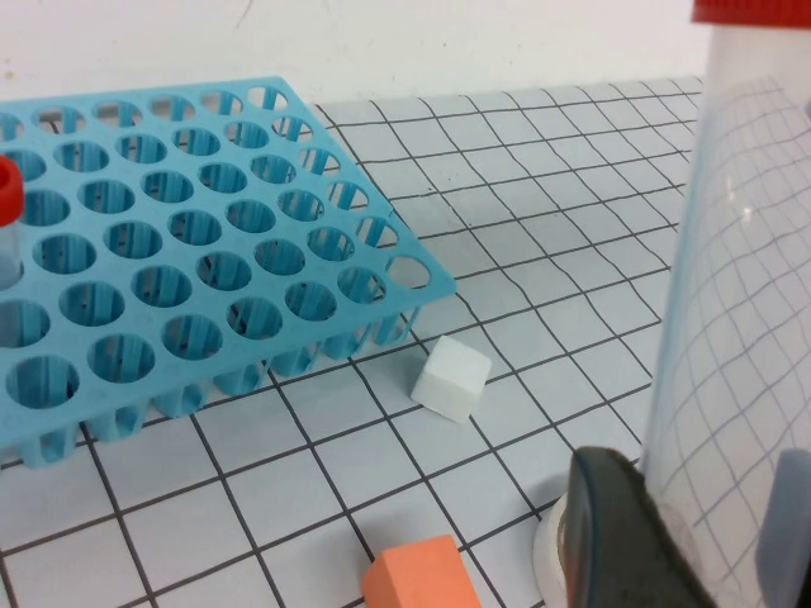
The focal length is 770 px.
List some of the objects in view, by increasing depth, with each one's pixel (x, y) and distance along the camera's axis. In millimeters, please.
- orange block: [432, 573], 333 mm
- white round object: [549, 574], 380 mm
- white cube: [451, 381], 426 mm

